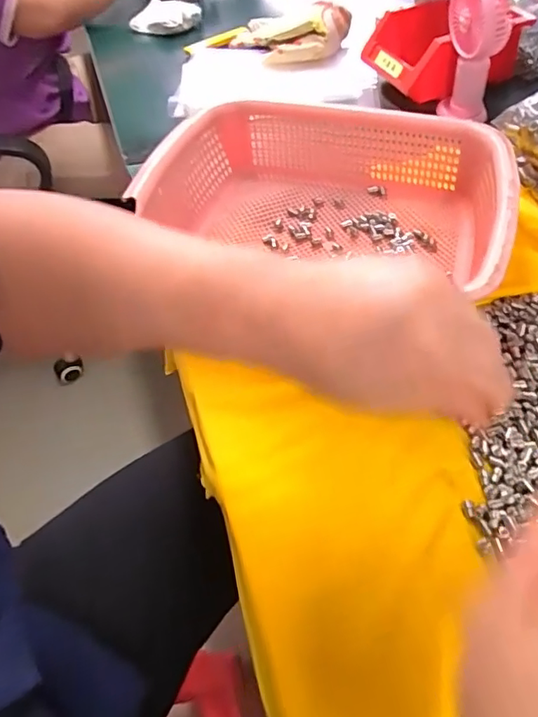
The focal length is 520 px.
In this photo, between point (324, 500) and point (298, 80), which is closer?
point (324, 500)

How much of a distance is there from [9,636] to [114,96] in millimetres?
878

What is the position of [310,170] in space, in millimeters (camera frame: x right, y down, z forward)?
(46, -195, 513)

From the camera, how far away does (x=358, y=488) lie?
1.083 ft

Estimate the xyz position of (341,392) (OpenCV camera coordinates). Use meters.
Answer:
(0.033, 0.013, 0.221)

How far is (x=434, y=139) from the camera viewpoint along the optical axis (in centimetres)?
43.8

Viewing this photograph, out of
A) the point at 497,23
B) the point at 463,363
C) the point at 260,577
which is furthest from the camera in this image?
the point at 497,23

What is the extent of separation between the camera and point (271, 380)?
0.377 metres

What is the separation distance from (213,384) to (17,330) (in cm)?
14.6

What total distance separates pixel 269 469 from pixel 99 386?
1.103 meters

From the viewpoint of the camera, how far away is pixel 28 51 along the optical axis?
99.6 cm

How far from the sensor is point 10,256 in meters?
0.265

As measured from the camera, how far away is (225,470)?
357 millimetres

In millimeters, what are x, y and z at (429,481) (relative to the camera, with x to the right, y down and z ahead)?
(107, 79, 330)

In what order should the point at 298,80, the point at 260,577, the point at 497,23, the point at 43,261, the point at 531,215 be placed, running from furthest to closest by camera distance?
the point at 298,80, the point at 497,23, the point at 531,215, the point at 260,577, the point at 43,261

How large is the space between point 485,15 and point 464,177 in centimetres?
18.5

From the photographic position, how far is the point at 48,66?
3.405 ft

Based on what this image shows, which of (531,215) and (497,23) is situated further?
(497,23)

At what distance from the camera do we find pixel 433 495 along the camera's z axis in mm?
325

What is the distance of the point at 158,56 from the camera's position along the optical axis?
839 millimetres

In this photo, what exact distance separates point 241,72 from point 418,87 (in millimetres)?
263

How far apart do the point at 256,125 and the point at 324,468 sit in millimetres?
338
